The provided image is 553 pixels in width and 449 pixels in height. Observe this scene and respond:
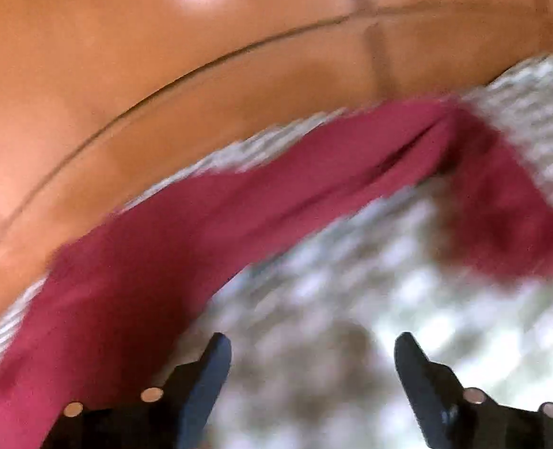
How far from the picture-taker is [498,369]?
10.0 centimetres

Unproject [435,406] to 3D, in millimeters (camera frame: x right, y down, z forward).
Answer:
(44, 50, 63)

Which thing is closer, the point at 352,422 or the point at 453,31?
the point at 352,422

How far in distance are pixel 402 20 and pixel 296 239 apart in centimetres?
37.4

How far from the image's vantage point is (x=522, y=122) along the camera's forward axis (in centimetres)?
25.4

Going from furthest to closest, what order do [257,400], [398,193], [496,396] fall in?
[398,193] → [257,400] → [496,396]

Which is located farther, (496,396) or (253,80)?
(253,80)

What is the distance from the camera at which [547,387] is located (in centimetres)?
8.1

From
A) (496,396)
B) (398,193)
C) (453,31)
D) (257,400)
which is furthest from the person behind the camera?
(453,31)

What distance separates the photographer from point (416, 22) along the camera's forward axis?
334 millimetres

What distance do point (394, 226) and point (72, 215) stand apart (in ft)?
1.688

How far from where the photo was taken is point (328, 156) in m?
0.227

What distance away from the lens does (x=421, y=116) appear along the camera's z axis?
0.773ft

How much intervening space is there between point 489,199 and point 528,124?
194mm

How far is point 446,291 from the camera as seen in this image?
0.474ft

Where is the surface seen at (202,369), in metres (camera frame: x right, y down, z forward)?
(-0.026, 0.047, 0.088)

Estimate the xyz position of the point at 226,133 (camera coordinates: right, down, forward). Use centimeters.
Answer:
(-7.4, -13.3, 41.7)

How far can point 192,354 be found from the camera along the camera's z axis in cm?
18.3

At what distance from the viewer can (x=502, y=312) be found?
0.395ft

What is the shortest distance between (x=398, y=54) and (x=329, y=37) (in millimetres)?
108

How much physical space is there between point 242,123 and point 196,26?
16.1cm

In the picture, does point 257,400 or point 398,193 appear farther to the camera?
point 398,193

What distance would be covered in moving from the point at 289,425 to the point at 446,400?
9.1cm
